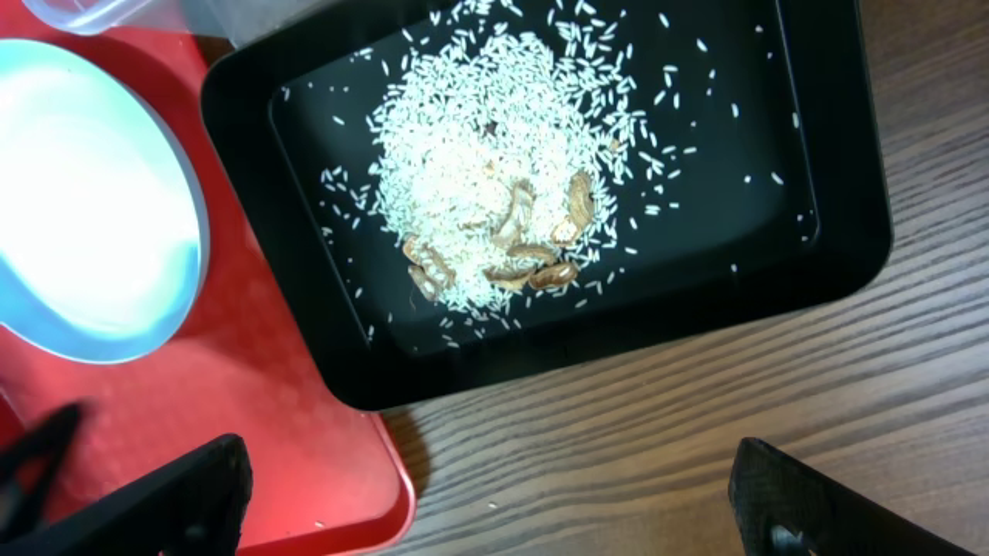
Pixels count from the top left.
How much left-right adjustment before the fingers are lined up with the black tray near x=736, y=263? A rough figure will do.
12cm right
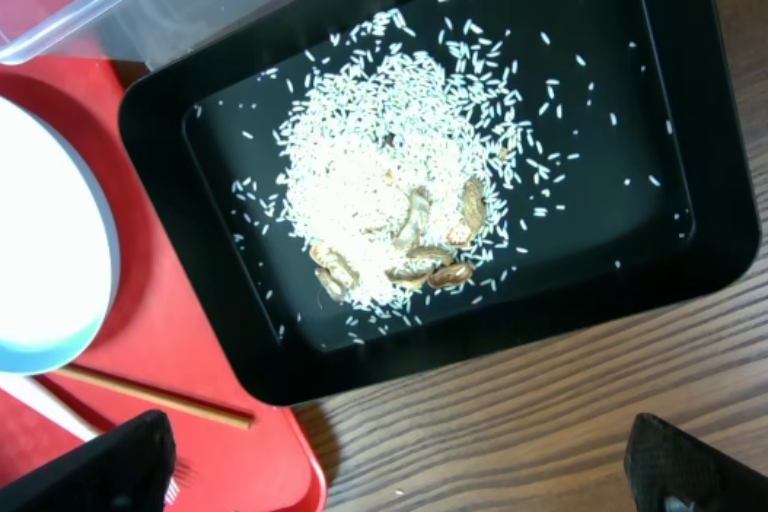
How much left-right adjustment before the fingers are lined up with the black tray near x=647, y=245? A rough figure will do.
13cm right
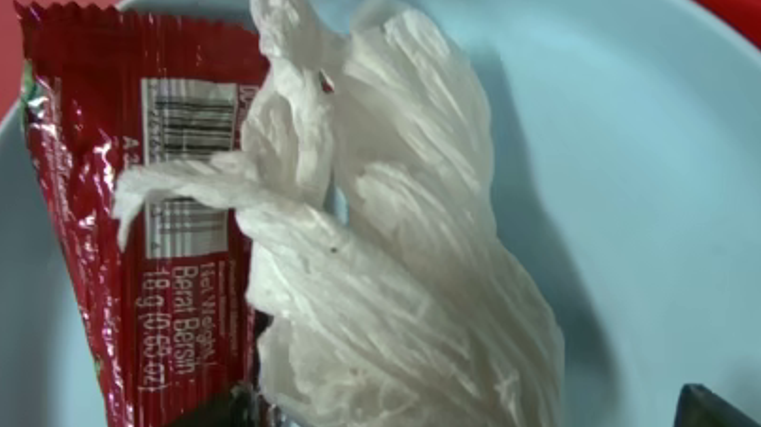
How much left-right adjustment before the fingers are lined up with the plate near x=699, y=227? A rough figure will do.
4cm right
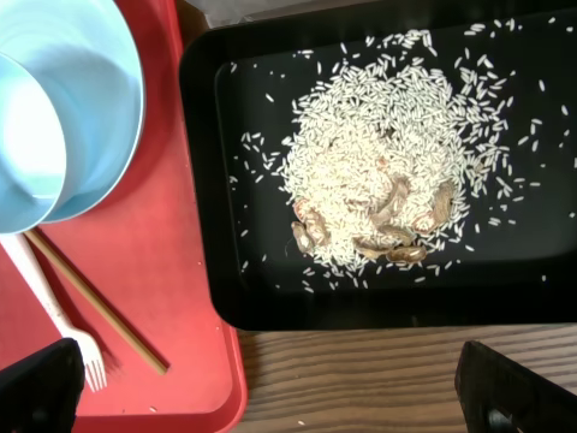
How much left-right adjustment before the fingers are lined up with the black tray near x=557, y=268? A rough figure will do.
19cm right
